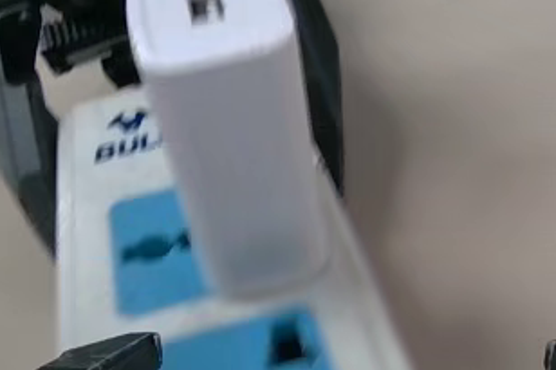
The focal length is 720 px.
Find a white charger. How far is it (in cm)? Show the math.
Pixel: (208, 6)
Opposite edges: (161, 133), (306, 102)
Span in pixels = √((306 - 161)² + (133 - 102)²) = 148 px
Real span ≈ 2.1 cm
Distance from the camera = focal length · real span / span in pixels = 720 · 2.1 / 148 = 10.2 cm
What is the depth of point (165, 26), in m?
0.098
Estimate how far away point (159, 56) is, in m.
0.094
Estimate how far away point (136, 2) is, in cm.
10.3
